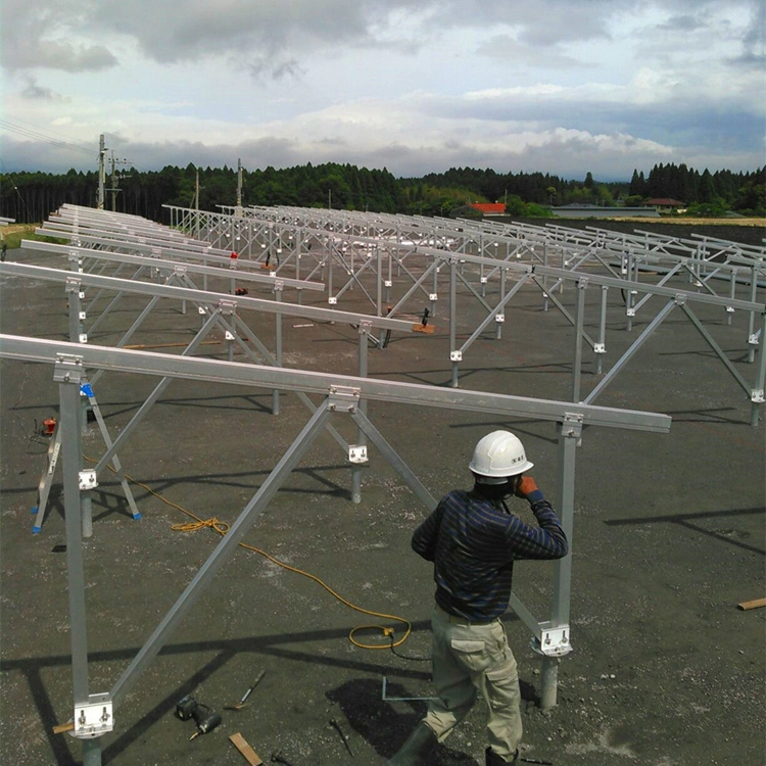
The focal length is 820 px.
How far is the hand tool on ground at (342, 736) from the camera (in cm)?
451.0
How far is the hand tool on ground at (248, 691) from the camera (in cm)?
477.3
